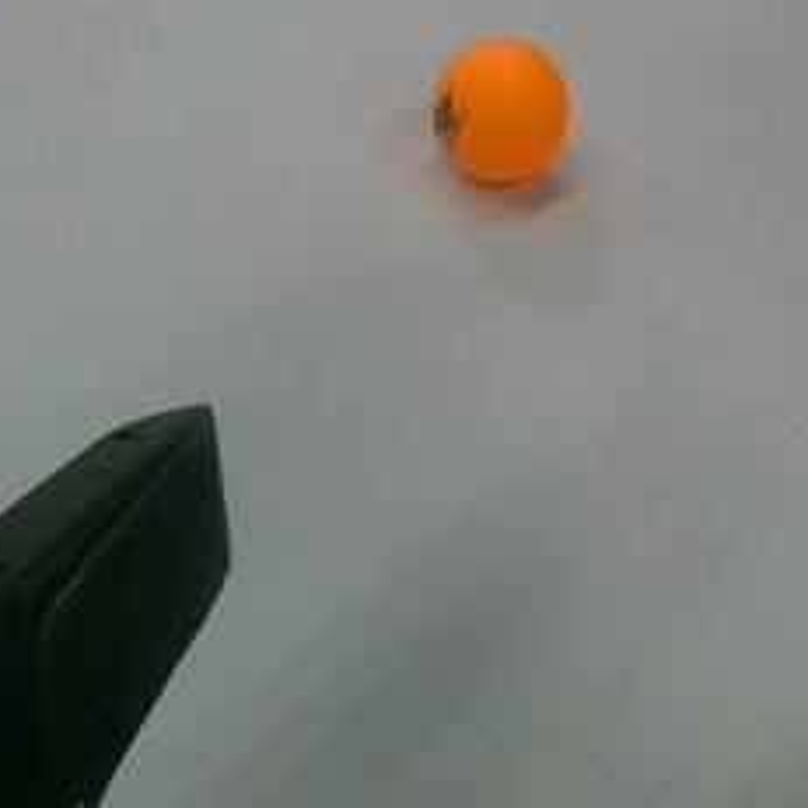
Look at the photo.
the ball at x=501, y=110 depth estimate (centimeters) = 21
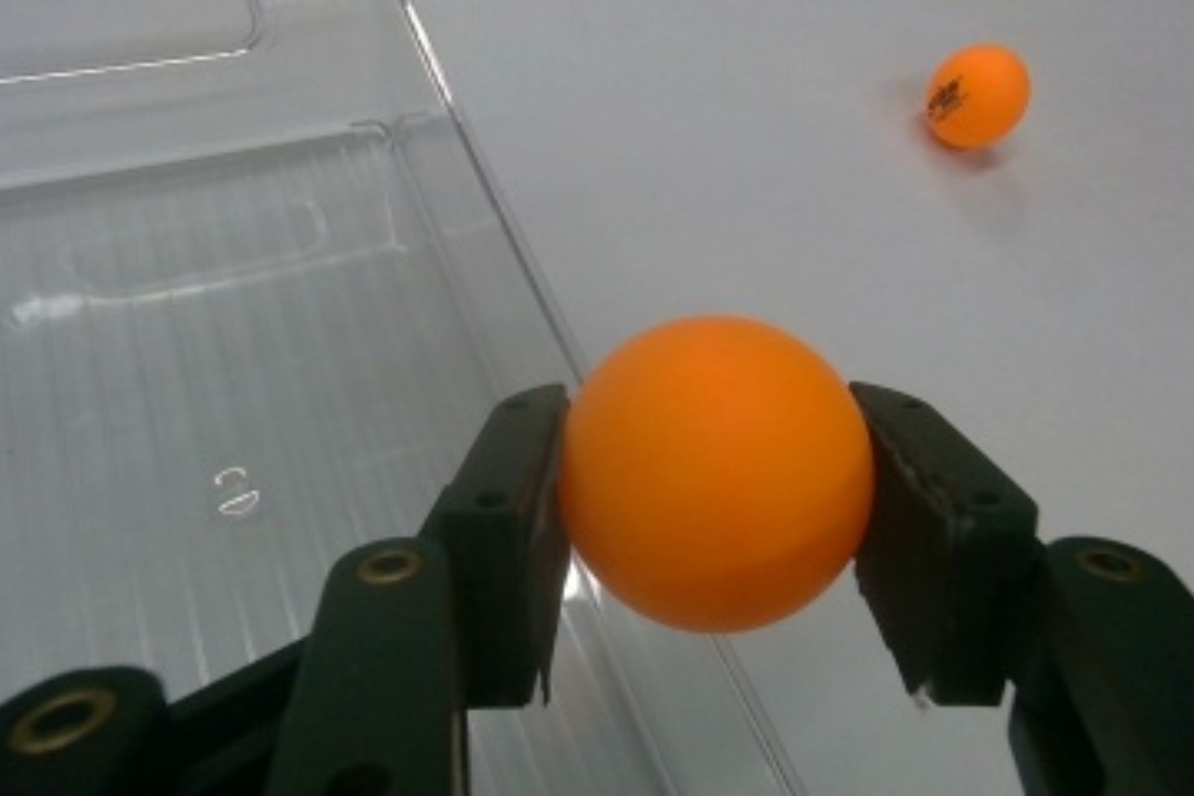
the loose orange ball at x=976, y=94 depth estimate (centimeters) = 29
